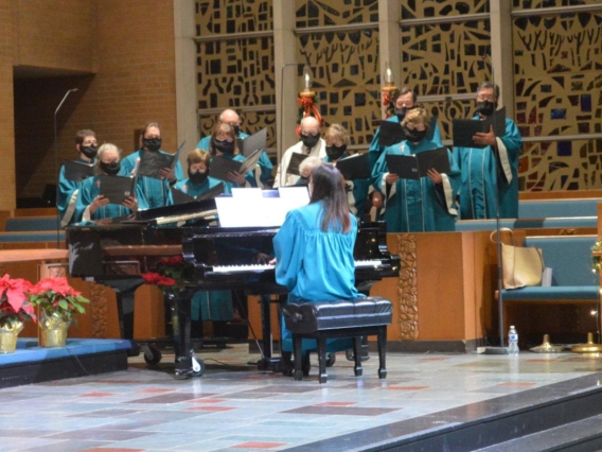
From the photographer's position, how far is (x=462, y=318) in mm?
17545

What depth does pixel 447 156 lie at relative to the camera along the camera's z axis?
18140mm

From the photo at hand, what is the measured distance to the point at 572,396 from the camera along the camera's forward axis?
41.3 feet

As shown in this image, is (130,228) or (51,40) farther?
(51,40)

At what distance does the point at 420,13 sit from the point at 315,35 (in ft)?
5.53

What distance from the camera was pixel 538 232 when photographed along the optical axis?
19158mm

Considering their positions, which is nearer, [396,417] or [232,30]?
[396,417]

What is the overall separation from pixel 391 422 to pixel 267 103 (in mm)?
19202

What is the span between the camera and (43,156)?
1244 inches

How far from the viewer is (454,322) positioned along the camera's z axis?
57.7ft

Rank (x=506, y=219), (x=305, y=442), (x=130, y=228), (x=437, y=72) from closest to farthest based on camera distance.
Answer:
(x=305, y=442), (x=130, y=228), (x=506, y=219), (x=437, y=72)

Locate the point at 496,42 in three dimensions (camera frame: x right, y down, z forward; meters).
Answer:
(2.28, -2.13, 27.26)

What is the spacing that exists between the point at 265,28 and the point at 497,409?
18709mm

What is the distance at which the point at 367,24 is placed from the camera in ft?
95.2

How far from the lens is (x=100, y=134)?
3077 centimetres

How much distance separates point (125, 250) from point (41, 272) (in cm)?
95

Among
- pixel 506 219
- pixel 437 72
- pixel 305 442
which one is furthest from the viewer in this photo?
pixel 437 72

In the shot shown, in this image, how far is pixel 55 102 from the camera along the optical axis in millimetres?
31335

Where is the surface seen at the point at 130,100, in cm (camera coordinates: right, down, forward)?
(-221, -163, 3040)

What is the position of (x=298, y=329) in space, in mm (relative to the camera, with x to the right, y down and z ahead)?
(-16, 615, 13922)

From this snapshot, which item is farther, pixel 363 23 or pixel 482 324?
pixel 363 23

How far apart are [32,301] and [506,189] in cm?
606

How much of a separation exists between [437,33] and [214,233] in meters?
14.1
